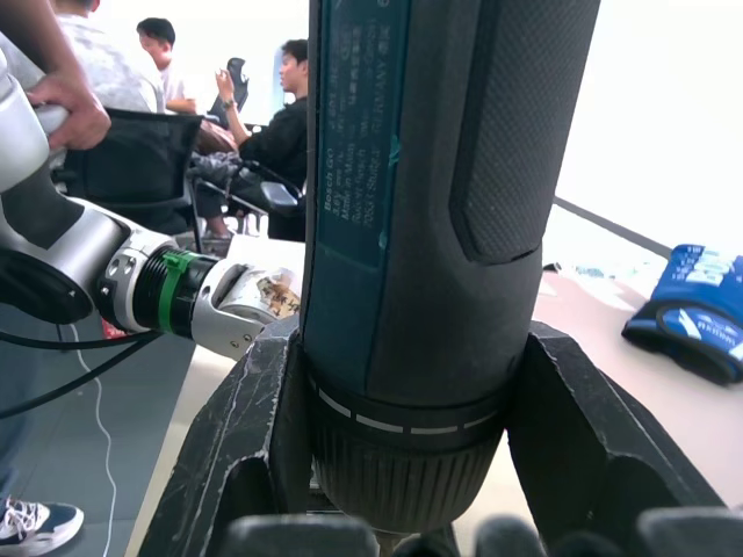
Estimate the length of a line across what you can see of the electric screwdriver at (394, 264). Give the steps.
Actual size ≈ 3.5 cm
Edges: (305, 262), (539, 269)
Size in the image = √((539 − 305)² + (269 − 262)²) = 234 px
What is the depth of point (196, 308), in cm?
27.7
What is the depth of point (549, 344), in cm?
7.6
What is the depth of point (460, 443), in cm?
7.4
